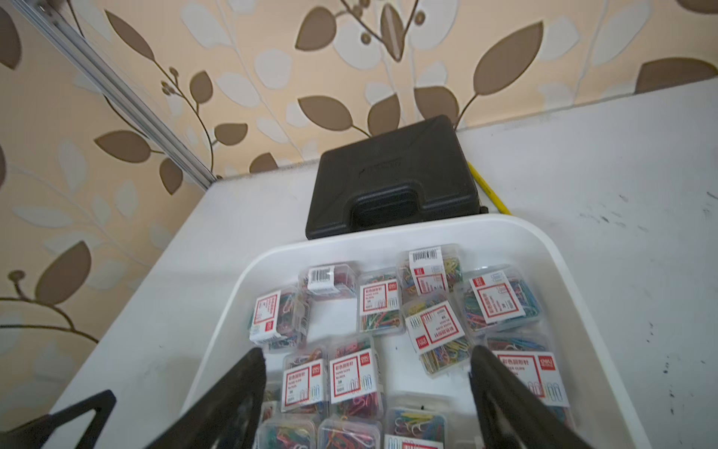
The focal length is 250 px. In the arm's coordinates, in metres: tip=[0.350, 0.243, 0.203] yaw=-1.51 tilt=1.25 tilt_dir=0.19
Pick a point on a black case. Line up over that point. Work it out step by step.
Black case: pixel (397, 178)
Going straight down, the gripper lands at: (435, 426)
Gap right in the picture ~ 0.001 m
Gap up in the picture ~ 0.250 m
Picture right, in the arm's axes = (cos(yaw), sin(yaw)) = (cos(-1.51), sin(-1.51)) = (0.061, -0.998)
Picture up, in the arm's axes = (-sin(yaw), cos(yaw)) = (0.998, 0.061)
Move = gap right * picture right + gap up * picture up = 0.001 * (0.061, -0.998) + 0.250 * (0.998, 0.061) = (0.250, 0.014) m
New position = tip + move = (0.350, 0.243) + (0.250, 0.014) = (0.600, 0.257) m
Length of the move = sqrt(0.250**2 + 0.014**2) = 0.250 m
Already lined up (within 0.02 m)? 0.250 >= 0.02, so no
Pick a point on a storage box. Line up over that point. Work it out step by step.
Storage box: pixel (497, 239)
Going straight down, the gripper lands at: (435, 426)
Gap right in the picture ~ 0.094 m
Gap up in the picture ~ 0.144 m
Picture right, in the arm's axes = (cos(yaw), sin(yaw)) = (cos(-1.51), sin(-1.51)) = (0.061, -0.998)
Picture up, in the arm's axes = (-sin(yaw), cos(yaw)) = (0.998, 0.061)
Move = gap right * picture right + gap up * picture up = 0.094 * (0.061, -0.998) + 0.144 * (0.998, 0.061) = (0.149, -0.085) m
New position = tip + move = (0.350, 0.243) + (0.149, -0.085) = (0.499, 0.158) m
Length of the move = sqrt(0.149**2 + (-0.085)**2) = 0.172 m
Already lined up (within 0.02 m)? 0.172 >= 0.02, so no
